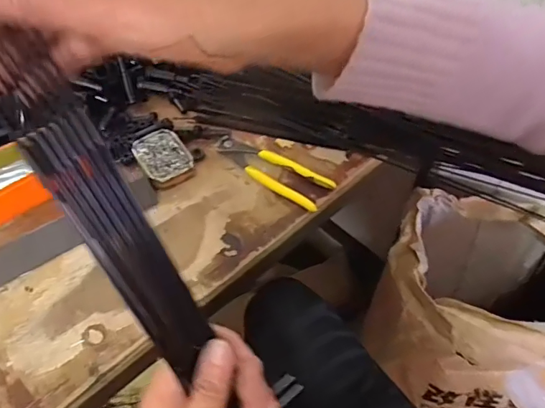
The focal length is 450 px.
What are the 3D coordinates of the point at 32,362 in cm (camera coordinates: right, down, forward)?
(-23.7, 15.7, 43.2)

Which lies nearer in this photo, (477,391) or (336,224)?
(477,391)

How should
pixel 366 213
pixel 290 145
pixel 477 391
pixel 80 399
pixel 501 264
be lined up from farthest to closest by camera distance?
pixel 366 213 > pixel 501 264 > pixel 477 391 > pixel 290 145 > pixel 80 399

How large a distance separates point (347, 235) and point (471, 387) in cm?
50.6

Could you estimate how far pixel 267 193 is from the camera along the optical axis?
55.1 centimetres

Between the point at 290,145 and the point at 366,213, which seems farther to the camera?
the point at 366,213

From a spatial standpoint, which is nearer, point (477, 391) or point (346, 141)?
point (346, 141)

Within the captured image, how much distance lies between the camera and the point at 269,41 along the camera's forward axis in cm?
19.7

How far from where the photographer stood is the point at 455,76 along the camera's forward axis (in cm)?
21.1

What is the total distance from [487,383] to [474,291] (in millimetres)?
250

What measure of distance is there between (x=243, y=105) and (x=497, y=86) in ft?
1.444

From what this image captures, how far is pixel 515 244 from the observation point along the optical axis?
30.53 inches

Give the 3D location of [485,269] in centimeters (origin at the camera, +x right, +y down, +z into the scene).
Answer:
(40.1, 12.4, 85.3)

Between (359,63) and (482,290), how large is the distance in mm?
808

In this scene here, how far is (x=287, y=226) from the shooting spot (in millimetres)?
521

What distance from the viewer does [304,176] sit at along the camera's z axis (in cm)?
55.9

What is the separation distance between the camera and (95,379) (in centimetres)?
41.9

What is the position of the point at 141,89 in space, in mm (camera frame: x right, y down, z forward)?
(-193, -168, 650)

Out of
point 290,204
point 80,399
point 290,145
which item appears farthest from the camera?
point 290,145

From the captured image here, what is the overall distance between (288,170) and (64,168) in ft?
1.237

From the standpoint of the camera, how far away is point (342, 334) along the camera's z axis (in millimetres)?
502

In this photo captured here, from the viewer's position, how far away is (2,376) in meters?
0.422

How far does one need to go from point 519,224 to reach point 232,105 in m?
0.488
